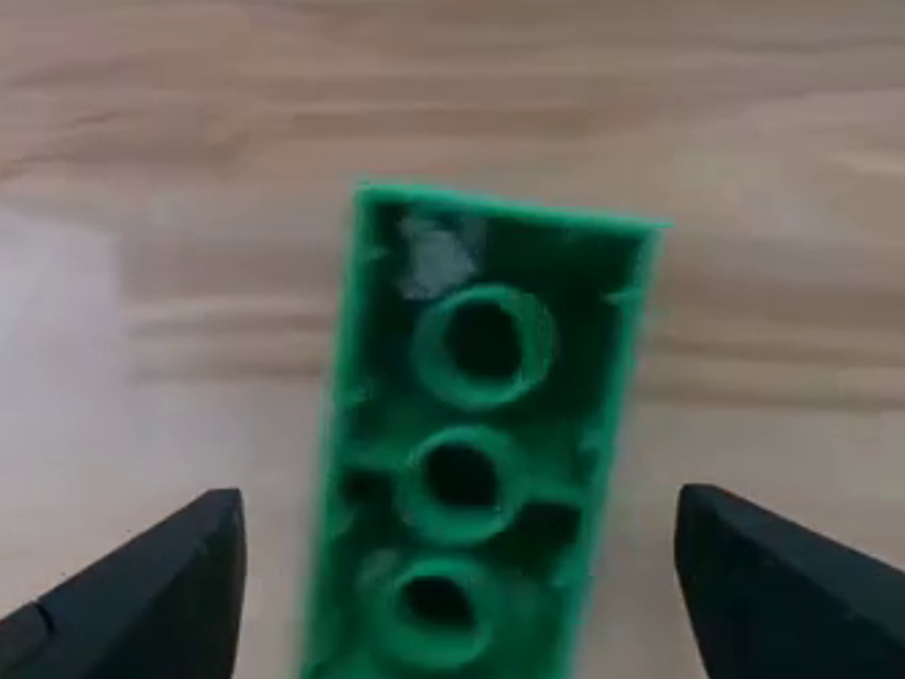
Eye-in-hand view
Estimate the distance between the fingertips and the green block @ (466, 468). Answer in centimetres. Number only. 0.7
